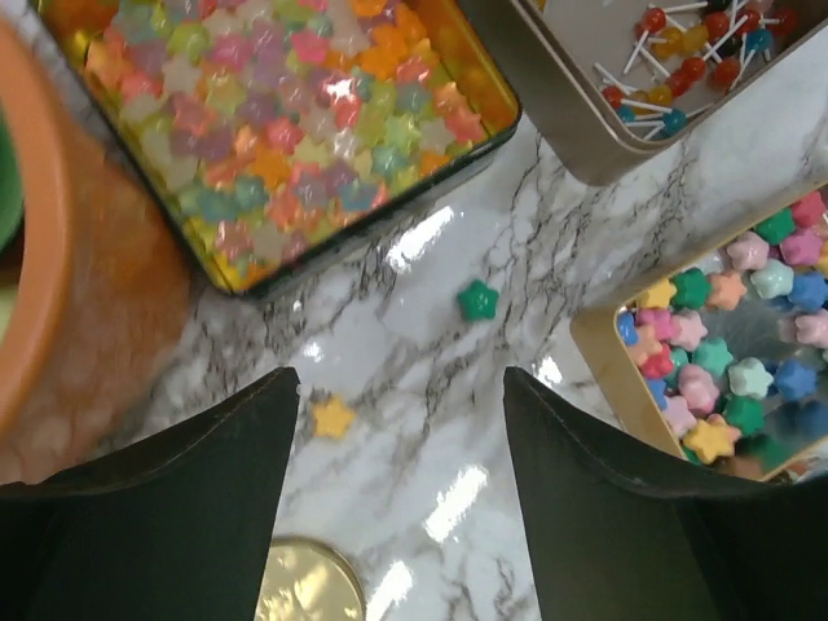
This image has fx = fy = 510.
A point one quarter of the way from the gold round lid toward the pink candy seen at (696, 387) lies on which side of the gold round lid, right or left?
right
To stop the gold round lid from being pushed sideways into the pink candy seen at (696, 387), which side of the gold round lid should a stopper go on, right or left, as the camera sees it?
right
If each object's y is its pixel distance from the top edge of the image, which is farther from zero, the pink candy seen at (696, 387) or the gold round lid?
the gold round lid
